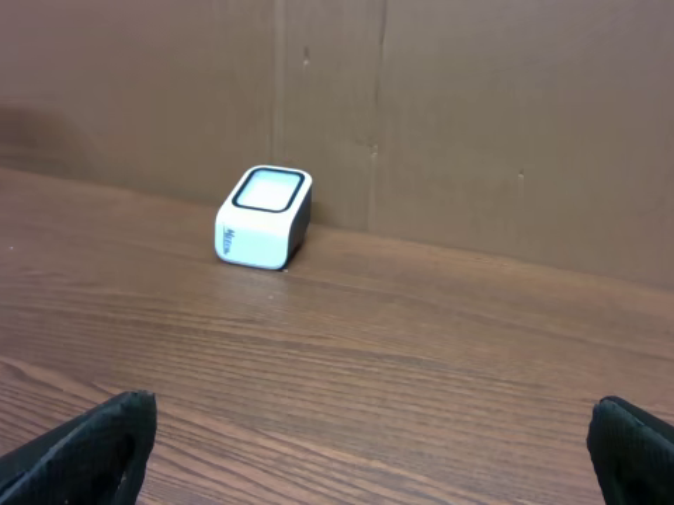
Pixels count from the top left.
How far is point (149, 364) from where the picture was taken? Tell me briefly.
The camera is 15.1 inches from point (149, 364).
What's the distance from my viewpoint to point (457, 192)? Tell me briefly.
23.2 inches, roughly.
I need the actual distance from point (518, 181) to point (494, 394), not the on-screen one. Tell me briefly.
Somewhere around 11.8 inches.
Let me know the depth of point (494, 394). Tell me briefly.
The camera is 14.3 inches from point (494, 394).
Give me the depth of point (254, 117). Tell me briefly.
About 25.3 inches.
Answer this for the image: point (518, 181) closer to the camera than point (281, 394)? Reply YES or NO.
NO
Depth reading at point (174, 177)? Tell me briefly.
I'd estimate 28.7 inches.
